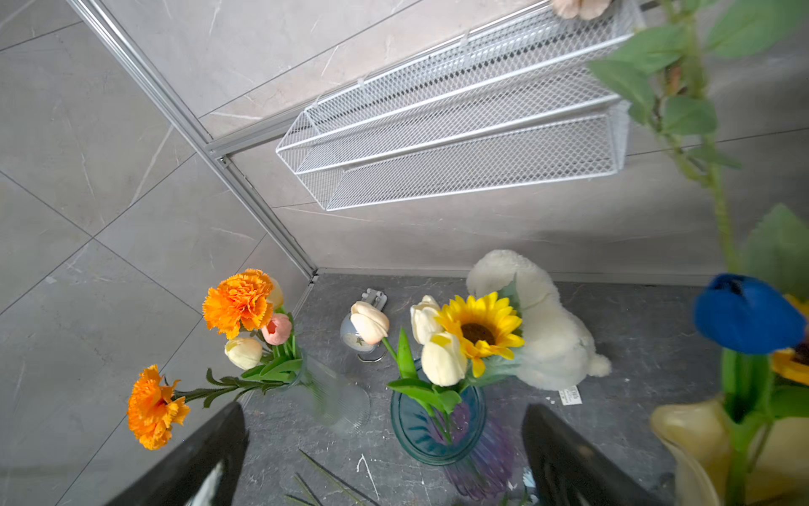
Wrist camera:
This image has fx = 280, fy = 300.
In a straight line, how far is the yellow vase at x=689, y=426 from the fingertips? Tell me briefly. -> 26.0 centimetres in a straight line.
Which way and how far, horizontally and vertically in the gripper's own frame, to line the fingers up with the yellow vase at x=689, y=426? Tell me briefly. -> You'd move 22.2 centimetres to the right and 11.3 centimetres down.
